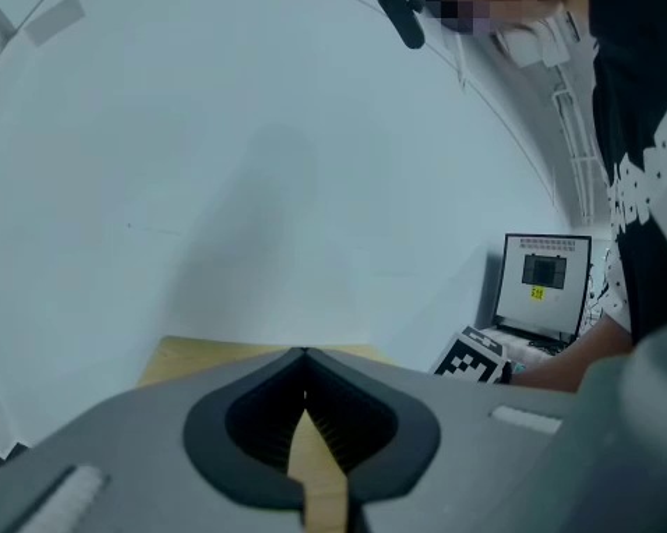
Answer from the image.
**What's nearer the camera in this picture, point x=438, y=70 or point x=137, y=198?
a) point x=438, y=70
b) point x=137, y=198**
b)

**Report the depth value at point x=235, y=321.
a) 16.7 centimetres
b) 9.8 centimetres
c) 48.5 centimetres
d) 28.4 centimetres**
c)

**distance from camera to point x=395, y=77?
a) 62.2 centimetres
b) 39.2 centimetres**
a)

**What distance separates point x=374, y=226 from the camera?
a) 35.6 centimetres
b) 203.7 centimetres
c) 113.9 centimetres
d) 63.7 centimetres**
d)

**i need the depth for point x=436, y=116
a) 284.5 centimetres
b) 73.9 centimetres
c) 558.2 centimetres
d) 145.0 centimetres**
b)

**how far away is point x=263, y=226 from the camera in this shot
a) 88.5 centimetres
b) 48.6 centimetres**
b)

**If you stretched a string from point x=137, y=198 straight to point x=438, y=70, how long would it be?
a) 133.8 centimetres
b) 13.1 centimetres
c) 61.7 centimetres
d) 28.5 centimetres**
a)

